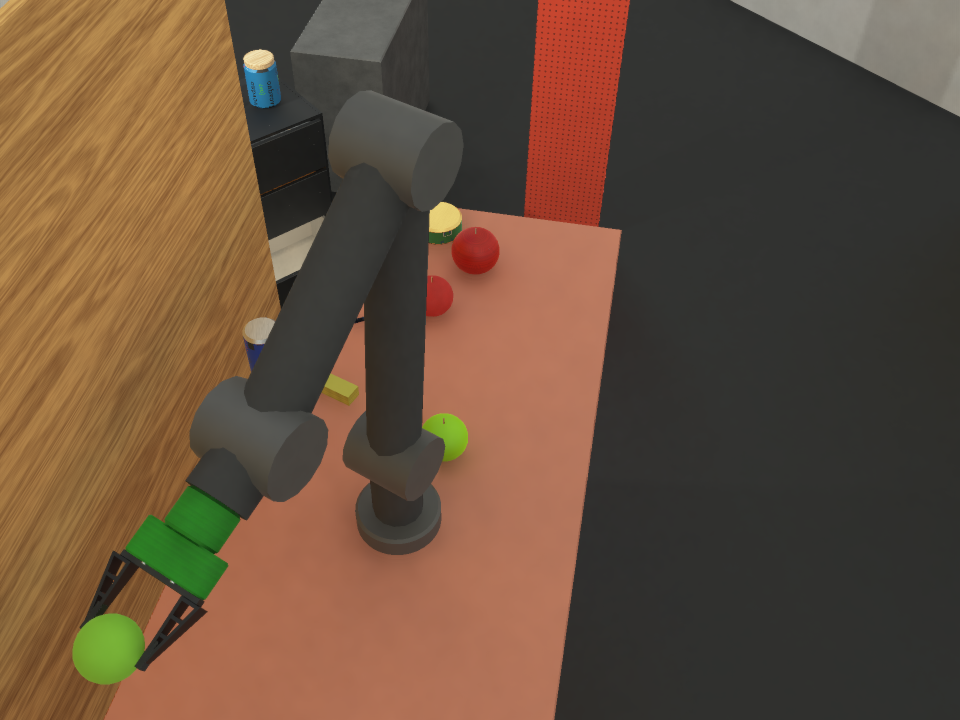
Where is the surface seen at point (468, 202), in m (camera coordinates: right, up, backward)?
(-0.039, 0.532, -3.290)

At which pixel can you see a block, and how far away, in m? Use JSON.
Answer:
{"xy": [340, 390], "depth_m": 1.462}

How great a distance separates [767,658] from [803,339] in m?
1.050

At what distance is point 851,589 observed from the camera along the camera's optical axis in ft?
7.595

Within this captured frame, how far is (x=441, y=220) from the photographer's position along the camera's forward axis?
1.715 meters

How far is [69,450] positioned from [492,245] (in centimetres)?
72.6

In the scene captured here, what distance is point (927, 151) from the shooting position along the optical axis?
11.624ft

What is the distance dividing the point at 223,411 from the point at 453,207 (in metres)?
0.922

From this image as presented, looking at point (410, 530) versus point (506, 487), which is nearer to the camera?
point (410, 530)

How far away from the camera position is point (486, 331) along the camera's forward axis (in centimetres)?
158.0

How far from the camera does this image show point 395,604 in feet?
4.083

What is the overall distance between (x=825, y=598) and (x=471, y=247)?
130.7 centimetres

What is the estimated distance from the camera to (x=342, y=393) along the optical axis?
1.459 meters

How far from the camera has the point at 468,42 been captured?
400.7 cm

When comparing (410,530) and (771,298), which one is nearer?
(410,530)

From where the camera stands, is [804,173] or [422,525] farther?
[804,173]

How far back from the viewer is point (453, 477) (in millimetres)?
1381

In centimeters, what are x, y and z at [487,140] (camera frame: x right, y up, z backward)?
(2.7, 79.7, -353.7)
